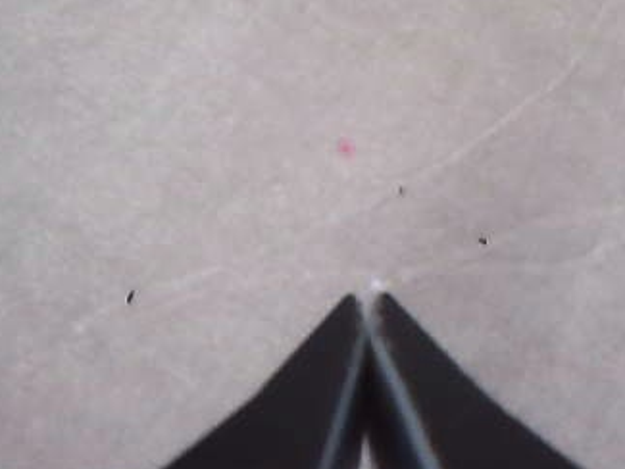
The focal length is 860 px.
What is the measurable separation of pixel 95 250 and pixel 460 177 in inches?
7.64

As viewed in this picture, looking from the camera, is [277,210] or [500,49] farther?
[500,49]

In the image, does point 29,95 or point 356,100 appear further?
point 356,100

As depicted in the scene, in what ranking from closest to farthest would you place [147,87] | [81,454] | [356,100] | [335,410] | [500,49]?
[335,410] → [81,454] → [147,87] → [356,100] → [500,49]

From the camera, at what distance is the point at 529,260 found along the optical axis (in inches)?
18.38

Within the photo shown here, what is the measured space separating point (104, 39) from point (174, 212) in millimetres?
91

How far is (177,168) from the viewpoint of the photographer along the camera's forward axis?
413 mm

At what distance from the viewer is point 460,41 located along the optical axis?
0.490m

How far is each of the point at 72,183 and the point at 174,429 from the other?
0.383 ft

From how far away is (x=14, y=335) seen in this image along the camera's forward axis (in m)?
0.372

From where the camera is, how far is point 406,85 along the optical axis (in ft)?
1.540

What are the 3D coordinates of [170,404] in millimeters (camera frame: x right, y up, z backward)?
(-60, -72, -386)

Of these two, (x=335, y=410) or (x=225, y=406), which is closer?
(x=335, y=410)

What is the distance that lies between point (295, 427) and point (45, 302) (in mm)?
309

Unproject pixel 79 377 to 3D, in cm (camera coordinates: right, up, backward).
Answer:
(-9.6, -5.9, -37.6)

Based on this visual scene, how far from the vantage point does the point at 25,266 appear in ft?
1.246

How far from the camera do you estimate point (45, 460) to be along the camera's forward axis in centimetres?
36.4

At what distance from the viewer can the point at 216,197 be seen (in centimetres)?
41.6

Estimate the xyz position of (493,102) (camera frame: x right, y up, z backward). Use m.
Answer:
(0.103, 0.075, -0.486)

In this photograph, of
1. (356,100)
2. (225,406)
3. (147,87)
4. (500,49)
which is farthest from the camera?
(500,49)

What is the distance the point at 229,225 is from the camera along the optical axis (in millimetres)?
415

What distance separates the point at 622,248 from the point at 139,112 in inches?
10.94

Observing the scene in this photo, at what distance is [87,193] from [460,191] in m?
0.192
